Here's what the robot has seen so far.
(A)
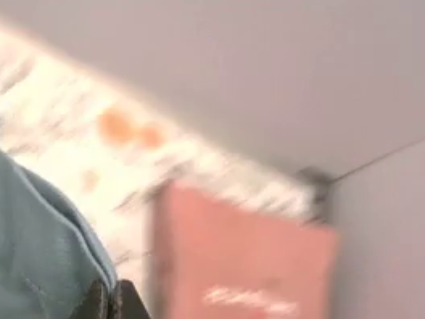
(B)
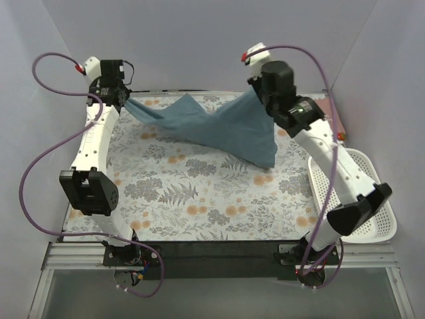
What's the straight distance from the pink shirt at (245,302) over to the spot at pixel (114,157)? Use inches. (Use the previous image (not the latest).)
7.4
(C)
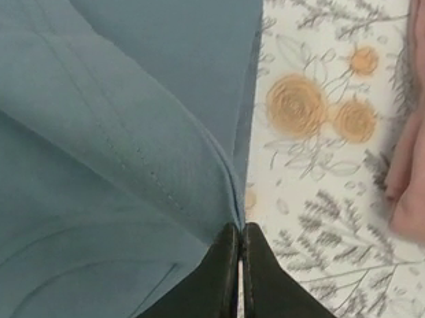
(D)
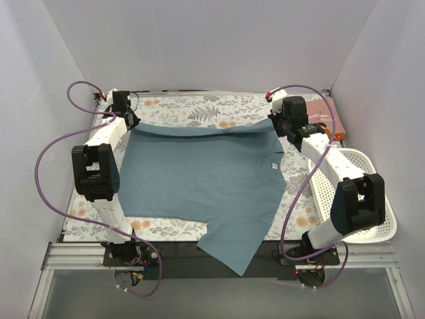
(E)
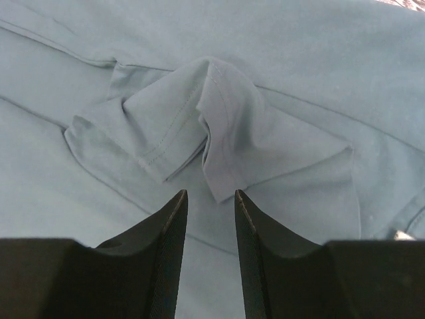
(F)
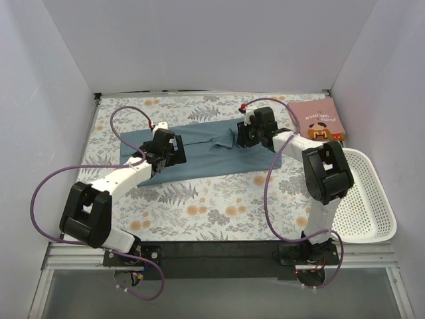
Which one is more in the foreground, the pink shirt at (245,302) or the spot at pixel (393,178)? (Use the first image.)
pink shirt at (245,302)
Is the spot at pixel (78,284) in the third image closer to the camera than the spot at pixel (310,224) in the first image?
yes
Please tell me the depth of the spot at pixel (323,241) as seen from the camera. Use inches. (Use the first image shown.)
27.6
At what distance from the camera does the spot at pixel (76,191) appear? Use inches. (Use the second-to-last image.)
8.4
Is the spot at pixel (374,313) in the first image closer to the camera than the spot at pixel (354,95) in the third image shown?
no
